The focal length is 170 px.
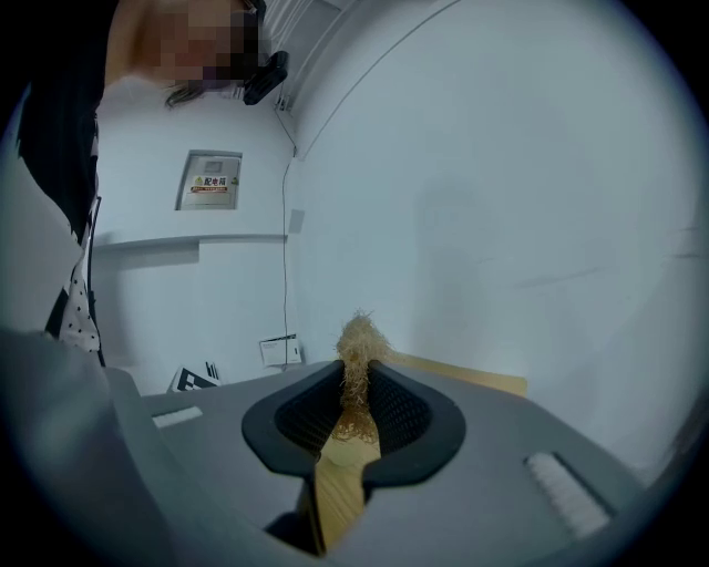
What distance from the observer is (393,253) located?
605 mm

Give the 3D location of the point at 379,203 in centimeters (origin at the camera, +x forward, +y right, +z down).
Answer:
(63.2, 8.9, -30.8)

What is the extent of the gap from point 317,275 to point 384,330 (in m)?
0.603

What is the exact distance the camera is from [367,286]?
73.6 centimetres

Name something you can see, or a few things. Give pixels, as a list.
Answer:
- scrubber (357, 352)

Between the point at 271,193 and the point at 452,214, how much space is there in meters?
1.364

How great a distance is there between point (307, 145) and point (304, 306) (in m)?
1.313

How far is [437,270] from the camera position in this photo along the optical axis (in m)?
0.480

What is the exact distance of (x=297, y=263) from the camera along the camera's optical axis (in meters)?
1.313

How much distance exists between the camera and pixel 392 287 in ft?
2.051

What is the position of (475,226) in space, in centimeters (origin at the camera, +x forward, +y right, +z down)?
(37.5, 31.0, -14.1)

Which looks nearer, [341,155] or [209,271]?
[341,155]

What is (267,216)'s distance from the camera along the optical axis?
1.187 meters

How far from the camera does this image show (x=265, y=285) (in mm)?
1189

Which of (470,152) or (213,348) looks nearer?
(470,152)

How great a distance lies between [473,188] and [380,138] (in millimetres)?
465

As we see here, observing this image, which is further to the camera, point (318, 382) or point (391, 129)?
point (391, 129)

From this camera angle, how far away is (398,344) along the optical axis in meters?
0.625
